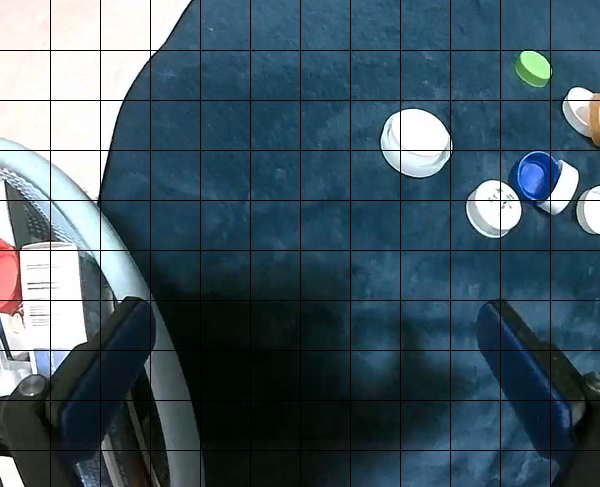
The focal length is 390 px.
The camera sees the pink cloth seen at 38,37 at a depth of 24.5 centimeters.
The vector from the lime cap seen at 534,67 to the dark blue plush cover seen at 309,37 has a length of 17.1 centimeters.
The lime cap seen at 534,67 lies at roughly 22.8 centimeters from the camera.
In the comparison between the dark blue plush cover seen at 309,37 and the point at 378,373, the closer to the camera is the point at 378,373.
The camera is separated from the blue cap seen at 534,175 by 20.3 centimeters.
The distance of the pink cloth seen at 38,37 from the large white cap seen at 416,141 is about 32.1 centimeters.
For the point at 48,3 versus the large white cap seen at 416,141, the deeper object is the point at 48,3.
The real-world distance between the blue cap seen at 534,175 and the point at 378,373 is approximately 14.9 centimeters.
